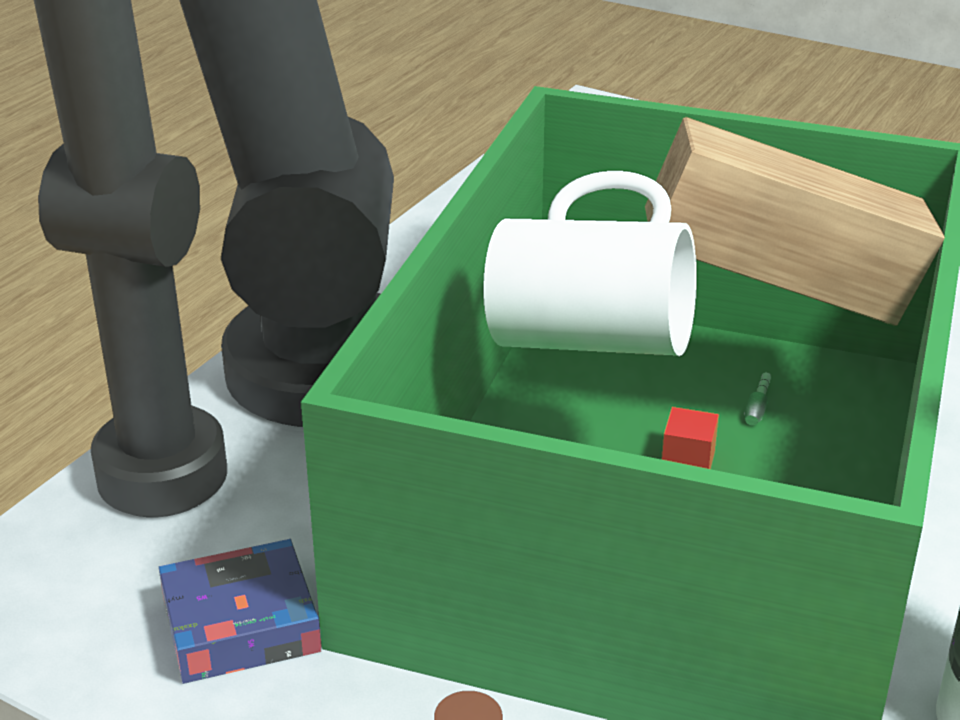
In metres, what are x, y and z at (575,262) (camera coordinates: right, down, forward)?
(0.053, -0.054, 0.836)

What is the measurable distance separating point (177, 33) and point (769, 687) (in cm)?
284.0

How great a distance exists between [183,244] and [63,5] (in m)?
0.159

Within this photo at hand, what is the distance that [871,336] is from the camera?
107.1cm

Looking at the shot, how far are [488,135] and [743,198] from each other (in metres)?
2.059

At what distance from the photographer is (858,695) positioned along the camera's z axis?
735 mm

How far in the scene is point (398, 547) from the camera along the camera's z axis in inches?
30.75

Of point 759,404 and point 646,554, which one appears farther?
point 759,404

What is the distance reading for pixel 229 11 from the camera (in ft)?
2.874

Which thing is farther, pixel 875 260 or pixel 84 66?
pixel 875 260

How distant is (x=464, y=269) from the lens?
0.939m

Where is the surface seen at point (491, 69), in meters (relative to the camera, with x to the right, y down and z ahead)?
(0.024, -0.607, 3.160)

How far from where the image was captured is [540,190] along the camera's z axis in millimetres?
1087

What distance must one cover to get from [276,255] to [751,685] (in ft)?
1.309

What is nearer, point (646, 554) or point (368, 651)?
point (646, 554)

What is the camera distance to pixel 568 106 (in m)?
1.050

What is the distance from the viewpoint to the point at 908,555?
680mm

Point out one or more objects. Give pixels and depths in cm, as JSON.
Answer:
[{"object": "block", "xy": [690, 437], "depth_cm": 95.0}, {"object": "box", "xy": [239, 610], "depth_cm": 83.1}]
